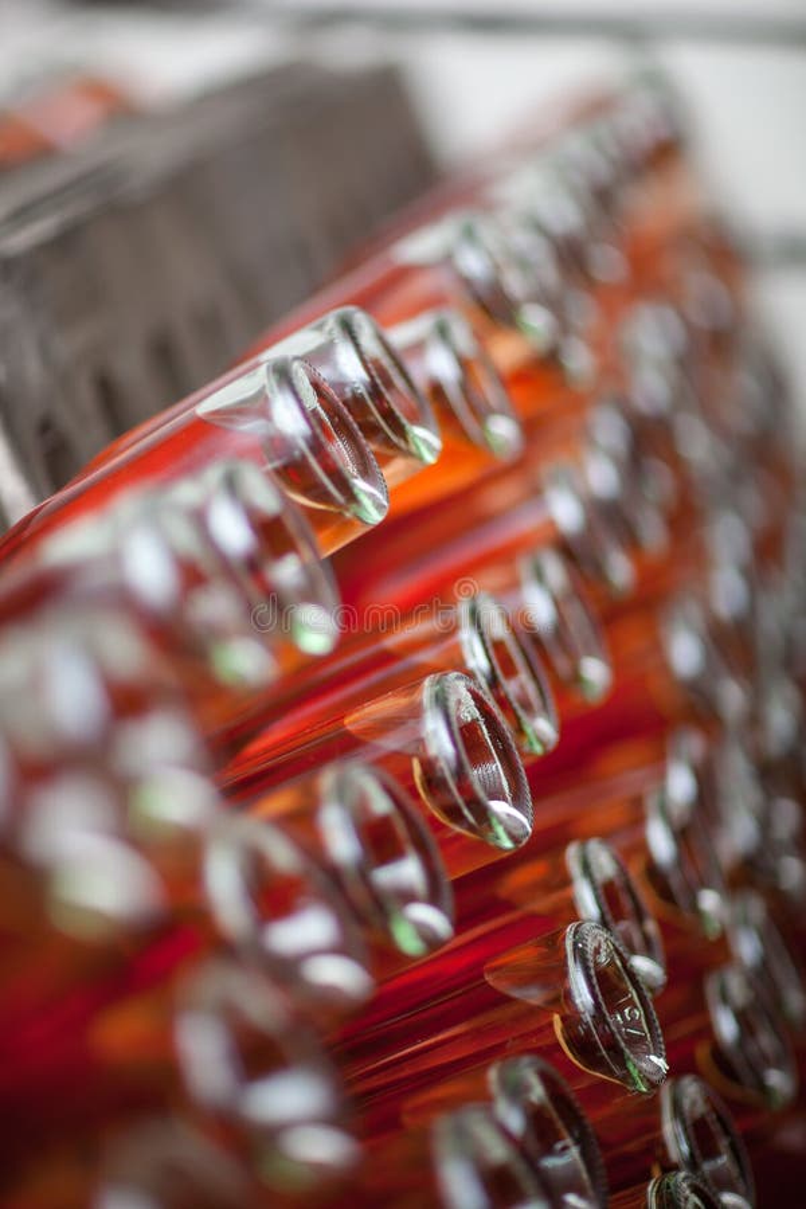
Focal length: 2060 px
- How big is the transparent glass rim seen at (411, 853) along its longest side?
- Roughly 1.8 cm.
